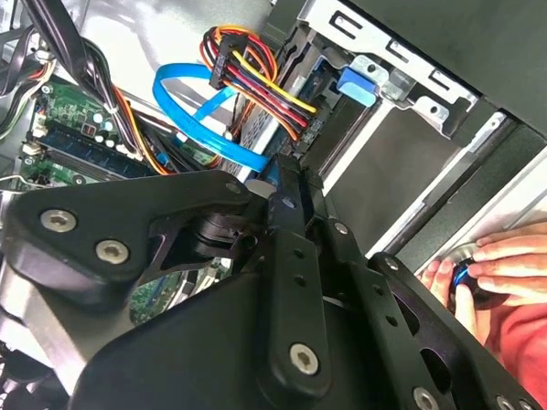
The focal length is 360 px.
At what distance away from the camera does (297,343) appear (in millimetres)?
66

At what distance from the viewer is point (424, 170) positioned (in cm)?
19.2

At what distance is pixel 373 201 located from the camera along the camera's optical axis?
23.9cm

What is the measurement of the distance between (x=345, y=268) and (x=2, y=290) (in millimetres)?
80

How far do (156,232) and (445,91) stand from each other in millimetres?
127

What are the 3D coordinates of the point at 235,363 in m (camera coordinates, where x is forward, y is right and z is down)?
(0.064, -0.007, 0.028)

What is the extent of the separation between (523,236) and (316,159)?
0.325 meters

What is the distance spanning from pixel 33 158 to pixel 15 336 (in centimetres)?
29.6

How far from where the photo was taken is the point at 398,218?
189mm

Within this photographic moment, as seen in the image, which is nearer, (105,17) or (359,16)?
(359,16)

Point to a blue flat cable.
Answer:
(197,121)

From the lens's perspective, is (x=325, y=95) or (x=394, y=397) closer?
(x=394, y=397)

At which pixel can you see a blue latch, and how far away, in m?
[359,83], 0.151 m

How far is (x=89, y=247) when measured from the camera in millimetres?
67

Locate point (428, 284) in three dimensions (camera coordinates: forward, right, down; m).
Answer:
(0.430, 0.183, 0.094)

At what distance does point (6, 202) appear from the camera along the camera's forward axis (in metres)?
0.313

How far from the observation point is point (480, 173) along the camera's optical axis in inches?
6.44

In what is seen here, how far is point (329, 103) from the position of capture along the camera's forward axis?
0.534ft

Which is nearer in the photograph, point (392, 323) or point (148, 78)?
point (392, 323)
